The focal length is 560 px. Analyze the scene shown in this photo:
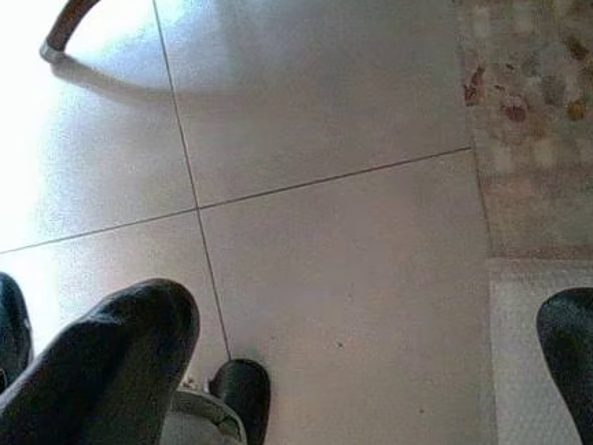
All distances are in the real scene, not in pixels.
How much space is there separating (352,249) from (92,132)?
329 millimetres

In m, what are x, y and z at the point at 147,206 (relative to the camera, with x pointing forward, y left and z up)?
(0.645, 0.171, 0.017)

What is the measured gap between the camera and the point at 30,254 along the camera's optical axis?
641 millimetres

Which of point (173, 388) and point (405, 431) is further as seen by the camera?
point (405, 431)

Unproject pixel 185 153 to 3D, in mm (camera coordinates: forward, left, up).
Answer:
(651, 127, 79)

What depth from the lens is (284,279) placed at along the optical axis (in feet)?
2.093

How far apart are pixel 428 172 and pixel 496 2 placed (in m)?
0.226

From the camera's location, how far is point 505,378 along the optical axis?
2.052 ft

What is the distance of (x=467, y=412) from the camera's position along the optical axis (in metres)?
0.625

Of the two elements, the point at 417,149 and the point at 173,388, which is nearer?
the point at 173,388

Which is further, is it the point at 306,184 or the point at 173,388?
the point at 306,184

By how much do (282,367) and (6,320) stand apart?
0.309 meters

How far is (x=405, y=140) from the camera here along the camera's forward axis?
654mm

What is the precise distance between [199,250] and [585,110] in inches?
19.31

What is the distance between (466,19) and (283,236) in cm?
34.2

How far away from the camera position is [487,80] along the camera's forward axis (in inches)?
26.01

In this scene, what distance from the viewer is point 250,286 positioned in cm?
63.7

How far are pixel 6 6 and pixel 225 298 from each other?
428mm

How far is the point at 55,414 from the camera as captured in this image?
0.062 m

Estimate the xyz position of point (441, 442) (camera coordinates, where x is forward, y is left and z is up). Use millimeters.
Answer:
(623, -170, -259)

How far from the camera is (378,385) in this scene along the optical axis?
62.8 cm
